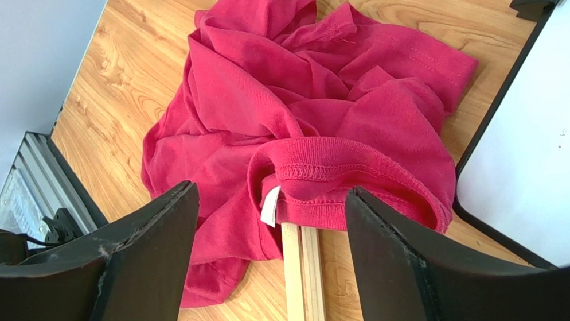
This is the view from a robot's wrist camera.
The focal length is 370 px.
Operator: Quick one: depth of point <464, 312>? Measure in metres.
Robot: 0.058 metres
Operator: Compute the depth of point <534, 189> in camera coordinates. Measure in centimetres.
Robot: 19.8 centimetres
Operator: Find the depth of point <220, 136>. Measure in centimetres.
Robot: 31.5 centimetres
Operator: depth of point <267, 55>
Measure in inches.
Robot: 10.7 inches
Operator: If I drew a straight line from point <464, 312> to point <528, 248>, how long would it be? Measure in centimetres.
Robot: 16.3 centimetres
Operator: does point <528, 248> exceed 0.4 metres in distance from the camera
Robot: No
